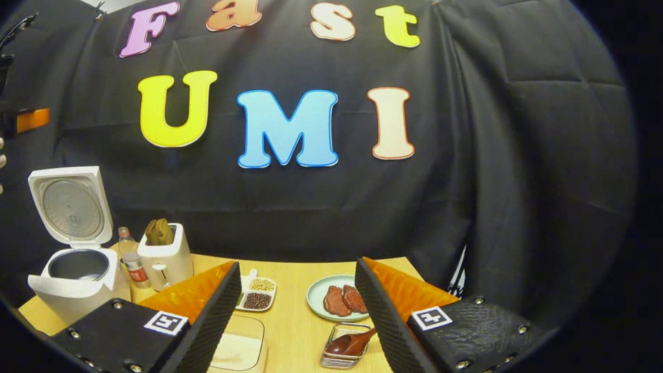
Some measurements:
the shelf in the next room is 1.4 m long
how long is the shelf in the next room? the shelf in the next room is 1.4 m long.
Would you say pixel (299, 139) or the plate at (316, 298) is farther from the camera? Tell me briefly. Pixel (299, 139) is more distant.
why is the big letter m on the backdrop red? it's not red, it's light blue
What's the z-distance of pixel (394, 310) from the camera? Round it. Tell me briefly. That's 3in.
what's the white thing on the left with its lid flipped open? it looks like a small rice cooker.
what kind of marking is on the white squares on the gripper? a black and white tag pattern
